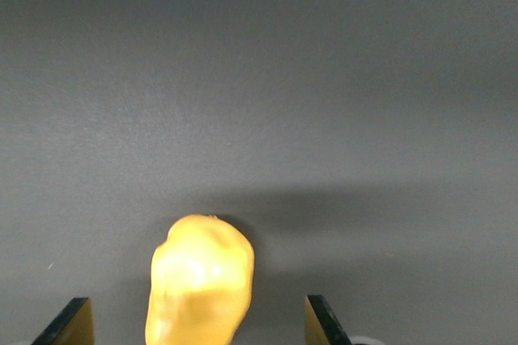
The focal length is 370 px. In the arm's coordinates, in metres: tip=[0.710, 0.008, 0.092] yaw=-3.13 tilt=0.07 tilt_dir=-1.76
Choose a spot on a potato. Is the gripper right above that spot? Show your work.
Potato: at (198, 290)
Spot straight below the gripper: (203, 295)
Offset right in the image ≈ -0.003 m
Offset up in the image ≈ 0.002 m
Image right, in the arm's axes = (cos(yaw), sin(yaw)) = (cos(-3.13), sin(-3.13)) = (-1.000, -0.012)
Image up, in the arm's axes = (-sin(yaw), cos(yaw)) = (0.012, -1.000)
Move = offset right × image right + offset up × image up = -0.003 × (-1.000, -0.012) + 0.002 × (0.012, -1.000) = (0.003, -0.002) m
Target = tip + move = (0.710, 0.008) + (0.003, -0.002) = (0.713, 0.006) m
Distance to move = √(0.003² + (-0.002)²) = 0.004 m
Lined up (within 0.02 m)? 0.004 < 0.02, so yes
